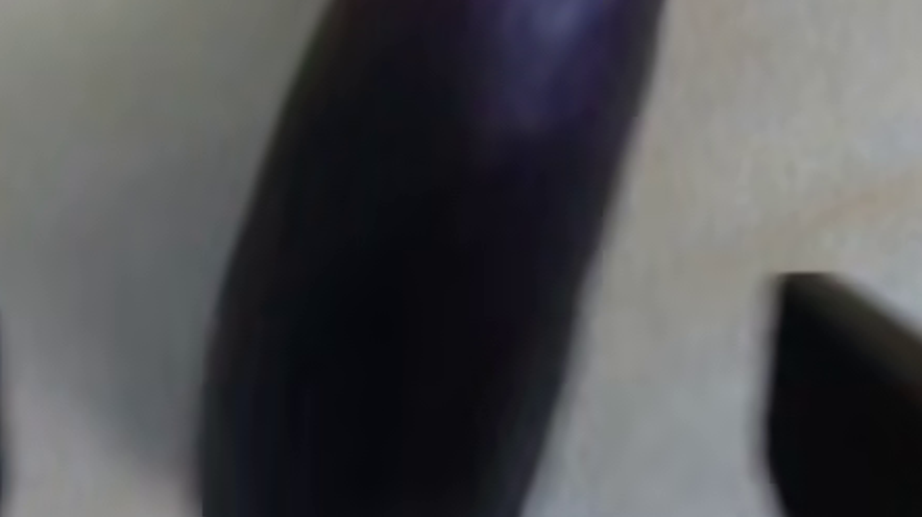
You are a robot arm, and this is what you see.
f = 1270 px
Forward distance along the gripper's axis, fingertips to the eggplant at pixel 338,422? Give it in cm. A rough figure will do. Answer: 2 centimetres.
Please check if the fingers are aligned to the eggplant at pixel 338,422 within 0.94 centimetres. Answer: No.
